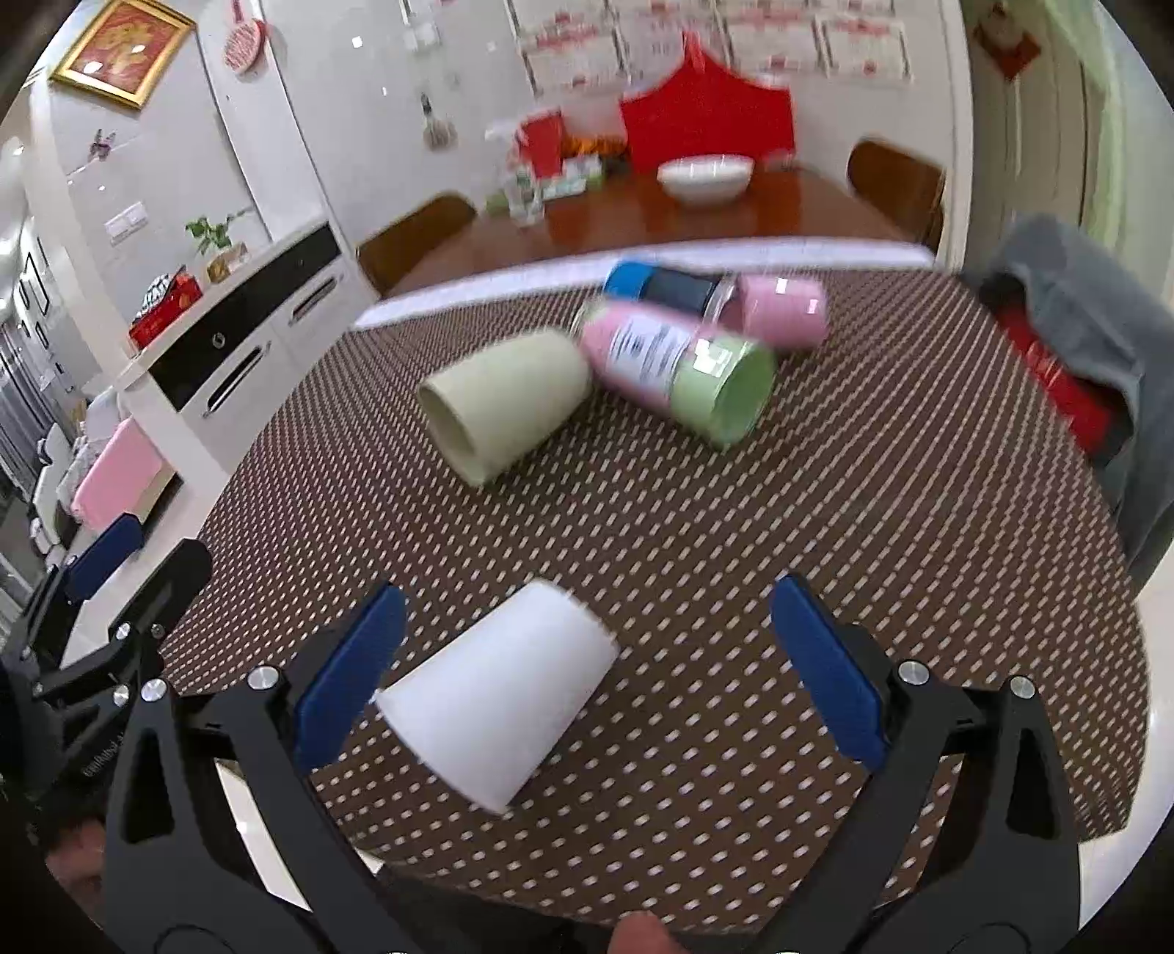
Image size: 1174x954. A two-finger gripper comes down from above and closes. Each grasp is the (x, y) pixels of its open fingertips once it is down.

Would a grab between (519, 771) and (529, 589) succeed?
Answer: No

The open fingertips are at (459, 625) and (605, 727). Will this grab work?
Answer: Yes

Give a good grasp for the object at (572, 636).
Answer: [[456, 626], [568, 778]]

